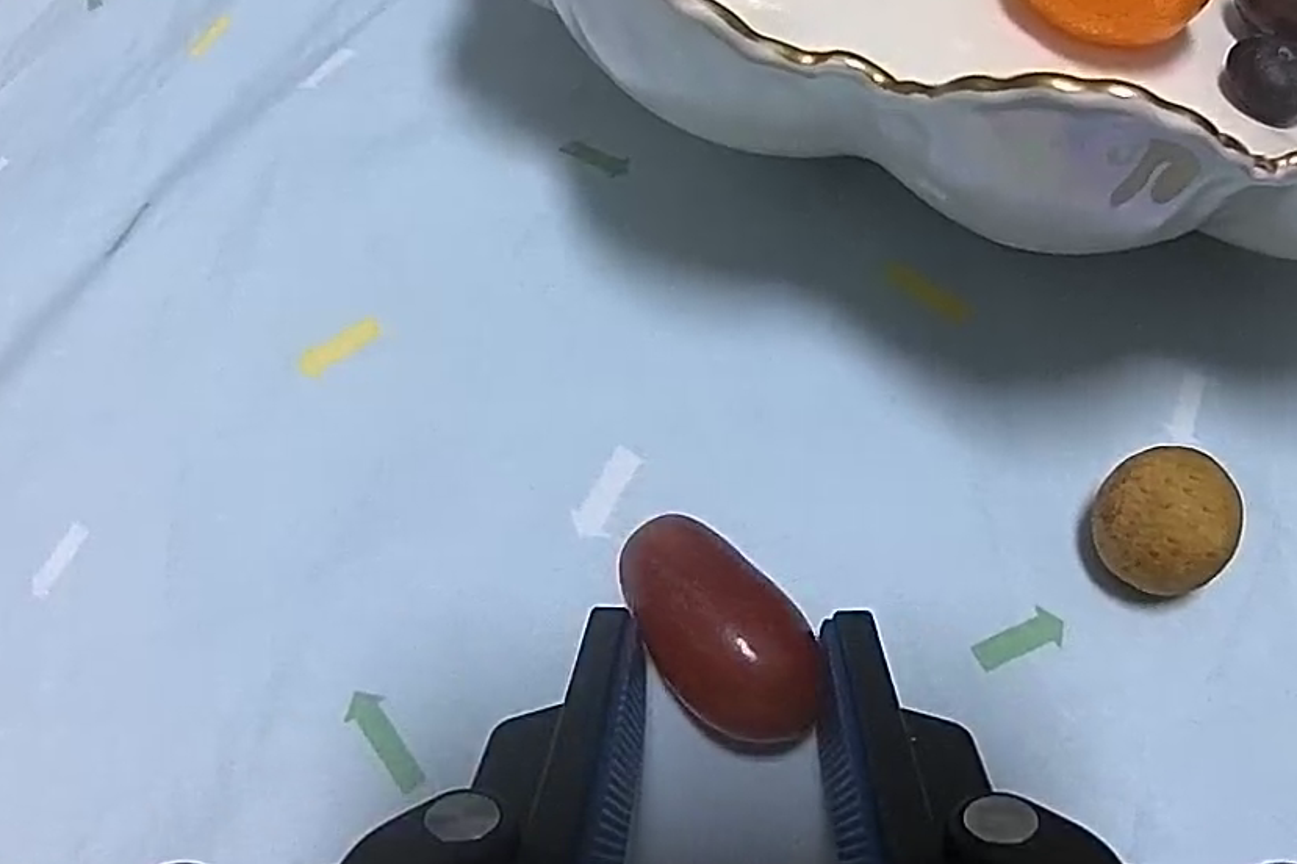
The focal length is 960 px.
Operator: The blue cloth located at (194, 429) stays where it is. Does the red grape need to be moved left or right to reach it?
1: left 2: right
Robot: 1
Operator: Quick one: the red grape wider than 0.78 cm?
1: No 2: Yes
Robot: 2
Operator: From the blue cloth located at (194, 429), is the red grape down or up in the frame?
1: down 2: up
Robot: 1
